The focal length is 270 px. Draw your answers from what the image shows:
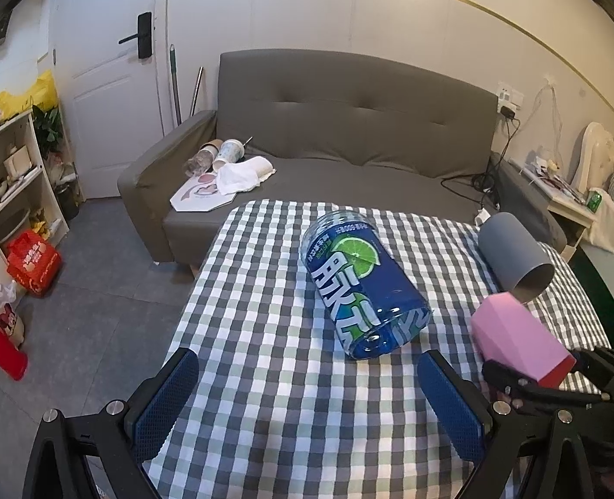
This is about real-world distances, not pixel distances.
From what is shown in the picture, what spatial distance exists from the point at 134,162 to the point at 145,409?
82.9 centimetres

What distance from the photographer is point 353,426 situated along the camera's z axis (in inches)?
5.92

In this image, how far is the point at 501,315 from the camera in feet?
0.573

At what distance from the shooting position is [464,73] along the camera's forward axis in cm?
82.7

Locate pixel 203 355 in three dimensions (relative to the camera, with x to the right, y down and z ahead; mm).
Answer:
(-81, 81, 185)

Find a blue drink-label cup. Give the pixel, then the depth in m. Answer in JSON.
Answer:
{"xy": [360, 291], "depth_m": 0.167}

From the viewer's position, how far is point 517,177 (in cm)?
79.8

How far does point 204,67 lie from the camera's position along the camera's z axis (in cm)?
91.4

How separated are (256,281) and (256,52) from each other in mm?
1005

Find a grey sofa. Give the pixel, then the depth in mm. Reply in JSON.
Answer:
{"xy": [339, 122], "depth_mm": 945}

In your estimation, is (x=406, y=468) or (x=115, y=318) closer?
(x=406, y=468)

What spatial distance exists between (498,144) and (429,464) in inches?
52.75

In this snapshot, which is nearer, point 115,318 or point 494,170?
point 115,318

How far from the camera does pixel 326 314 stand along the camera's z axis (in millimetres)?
224

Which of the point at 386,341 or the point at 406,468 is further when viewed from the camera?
the point at 386,341

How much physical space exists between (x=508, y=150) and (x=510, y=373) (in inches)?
54.58

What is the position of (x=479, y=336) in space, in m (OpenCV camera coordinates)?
(0.154, 0.074, 0.193)

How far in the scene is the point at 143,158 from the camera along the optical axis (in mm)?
677

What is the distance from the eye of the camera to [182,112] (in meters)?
1.028
